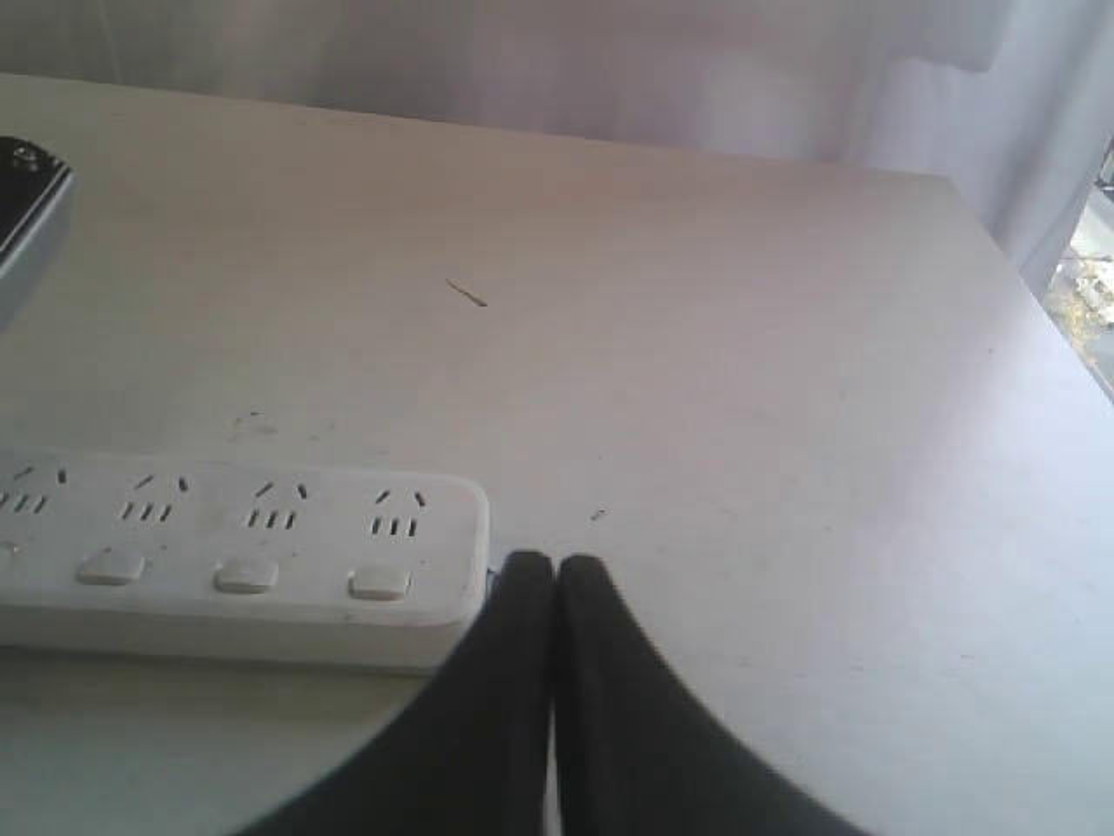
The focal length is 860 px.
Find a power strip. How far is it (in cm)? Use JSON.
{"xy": [145, 556], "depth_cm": 27.1}
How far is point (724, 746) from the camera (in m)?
0.074
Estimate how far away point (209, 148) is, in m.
0.661
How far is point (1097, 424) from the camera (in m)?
0.448
